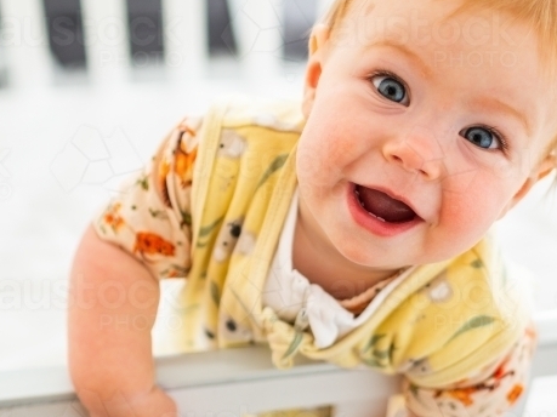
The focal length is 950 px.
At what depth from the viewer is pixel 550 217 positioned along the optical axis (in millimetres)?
1242

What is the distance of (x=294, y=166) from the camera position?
62cm

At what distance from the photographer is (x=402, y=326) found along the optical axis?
0.61 m

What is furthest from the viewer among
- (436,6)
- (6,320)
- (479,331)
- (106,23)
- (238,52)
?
(238,52)

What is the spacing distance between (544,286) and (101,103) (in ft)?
2.23

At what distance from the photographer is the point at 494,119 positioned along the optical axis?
1.64 feet

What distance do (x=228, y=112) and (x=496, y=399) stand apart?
258mm

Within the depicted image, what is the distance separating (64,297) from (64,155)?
0.28 m

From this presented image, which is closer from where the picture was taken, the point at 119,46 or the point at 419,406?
the point at 419,406

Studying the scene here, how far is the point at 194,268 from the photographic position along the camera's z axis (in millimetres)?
673

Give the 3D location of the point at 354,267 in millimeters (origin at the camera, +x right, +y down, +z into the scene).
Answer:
(51, 39, 625)

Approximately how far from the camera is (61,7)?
1.85 metres

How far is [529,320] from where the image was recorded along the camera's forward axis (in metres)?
0.60

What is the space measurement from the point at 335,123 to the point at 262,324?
0.56ft

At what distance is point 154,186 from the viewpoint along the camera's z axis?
2.08 ft

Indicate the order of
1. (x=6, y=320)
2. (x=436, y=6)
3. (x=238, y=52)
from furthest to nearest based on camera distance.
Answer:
(x=238, y=52) → (x=6, y=320) → (x=436, y=6)

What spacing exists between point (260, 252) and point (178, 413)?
0.38ft

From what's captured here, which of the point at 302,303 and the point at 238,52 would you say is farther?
the point at 238,52

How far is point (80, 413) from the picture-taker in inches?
22.8

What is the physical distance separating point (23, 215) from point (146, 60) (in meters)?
0.69

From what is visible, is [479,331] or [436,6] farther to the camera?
[479,331]

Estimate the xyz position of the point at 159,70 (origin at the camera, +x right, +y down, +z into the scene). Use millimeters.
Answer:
(-227, -265, 1854)

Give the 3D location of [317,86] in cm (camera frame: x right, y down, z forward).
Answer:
(2, -7, 57)
